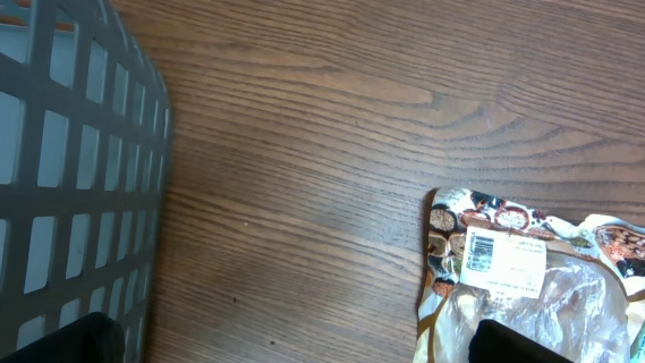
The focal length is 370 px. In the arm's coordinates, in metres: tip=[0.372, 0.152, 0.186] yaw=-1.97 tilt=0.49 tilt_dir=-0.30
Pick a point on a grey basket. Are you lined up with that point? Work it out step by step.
Grey basket: pixel (50, 109)
Spot straight below the gripper: (304, 256)
Offset right in the picture ≈ -0.089 m
Offset up in the picture ≈ 0.070 m
Picture right, in the arm's axes = (cos(yaw), sin(yaw)) = (cos(-1.97), sin(-1.97)) = (-0.389, -0.921)
Picture up, in the arm's axes = (-sin(yaw), cos(yaw)) = (0.921, -0.389)
Move = offset right × picture right + offset up × picture up = -0.089 × (-0.389, -0.921) + 0.070 × (0.921, -0.389) = (0.099, 0.055) m
Goal = tip + move = (0.372, 0.152) + (0.099, 0.055) = (0.471, 0.207) m
Distance to move = √(0.099² + 0.055²) = 0.113 m
Lined up (within 0.02 m)? 0.113 ≥ 0.02, so no
